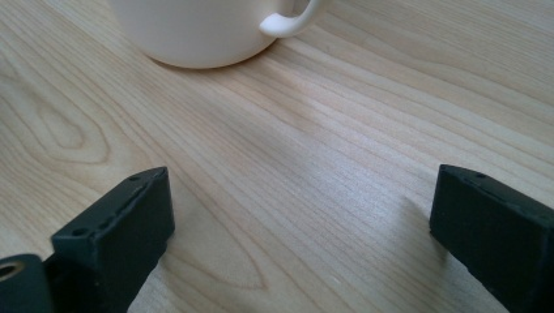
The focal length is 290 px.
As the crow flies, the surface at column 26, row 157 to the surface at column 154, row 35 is 2.7 in.
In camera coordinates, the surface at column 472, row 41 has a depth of 5.5 in.
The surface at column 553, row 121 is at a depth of 4.6 in.
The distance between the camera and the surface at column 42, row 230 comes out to 3.8 in.
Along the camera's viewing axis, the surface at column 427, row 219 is 3.9 in out.
